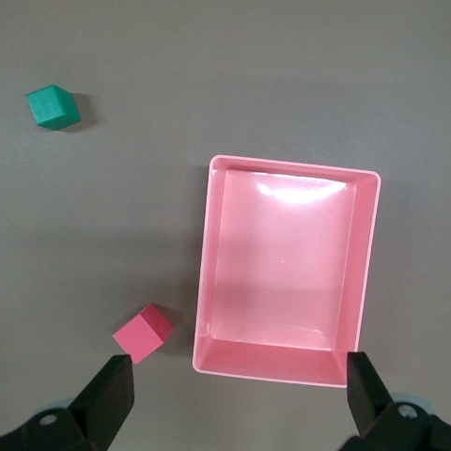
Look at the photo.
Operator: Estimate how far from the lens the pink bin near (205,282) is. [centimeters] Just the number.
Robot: 55.3
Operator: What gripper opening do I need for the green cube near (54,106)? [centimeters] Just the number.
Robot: 6.9
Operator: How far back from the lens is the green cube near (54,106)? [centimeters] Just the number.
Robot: 55.1
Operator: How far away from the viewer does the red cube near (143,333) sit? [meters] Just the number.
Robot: 0.570
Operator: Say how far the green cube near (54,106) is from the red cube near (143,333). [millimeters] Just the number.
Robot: 375
